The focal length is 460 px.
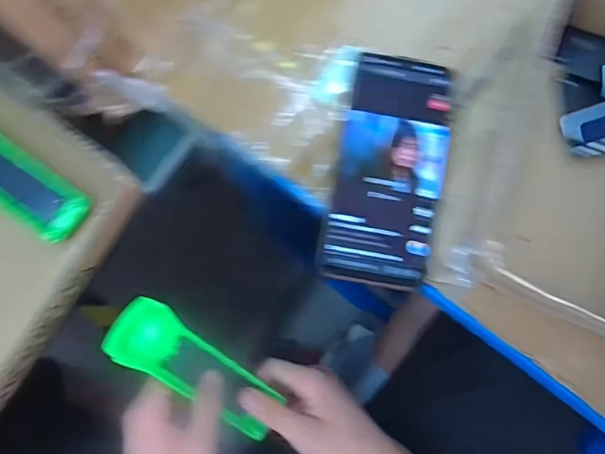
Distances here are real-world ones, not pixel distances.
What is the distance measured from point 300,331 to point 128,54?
0.855m

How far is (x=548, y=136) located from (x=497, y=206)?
0.062 meters

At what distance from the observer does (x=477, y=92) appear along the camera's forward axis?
355 mm

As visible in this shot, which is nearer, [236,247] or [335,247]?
[335,247]

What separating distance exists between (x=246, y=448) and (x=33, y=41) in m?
0.381

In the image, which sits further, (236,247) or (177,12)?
(236,247)

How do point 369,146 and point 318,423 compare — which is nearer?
point 369,146

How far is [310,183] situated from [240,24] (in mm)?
143

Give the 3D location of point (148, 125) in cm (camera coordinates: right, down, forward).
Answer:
(-13.0, -8.5, 38.8)

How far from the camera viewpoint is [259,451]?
0.445m

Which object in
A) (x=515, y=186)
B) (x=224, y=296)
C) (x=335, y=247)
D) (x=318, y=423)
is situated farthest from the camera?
(x=224, y=296)

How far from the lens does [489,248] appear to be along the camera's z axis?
0.262 m

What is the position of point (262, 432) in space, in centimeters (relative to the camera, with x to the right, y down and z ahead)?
(-3.5, 17.7, 40.1)

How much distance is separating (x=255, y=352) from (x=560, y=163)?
0.859 metres

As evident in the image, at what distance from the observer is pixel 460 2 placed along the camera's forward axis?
0.362 meters

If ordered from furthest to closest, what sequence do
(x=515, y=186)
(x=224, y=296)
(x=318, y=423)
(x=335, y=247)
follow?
1. (x=224, y=296)
2. (x=318, y=423)
3. (x=515, y=186)
4. (x=335, y=247)

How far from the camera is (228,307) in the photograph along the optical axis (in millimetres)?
1076

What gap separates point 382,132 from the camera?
333 mm

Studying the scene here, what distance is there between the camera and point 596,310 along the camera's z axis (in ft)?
1.092

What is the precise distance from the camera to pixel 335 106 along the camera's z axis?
0.339 metres

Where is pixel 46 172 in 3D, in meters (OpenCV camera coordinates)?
(-0.206, -0.044, 0.370)

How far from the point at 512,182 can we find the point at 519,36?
0.353ft

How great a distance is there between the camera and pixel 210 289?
106.5 centimetres
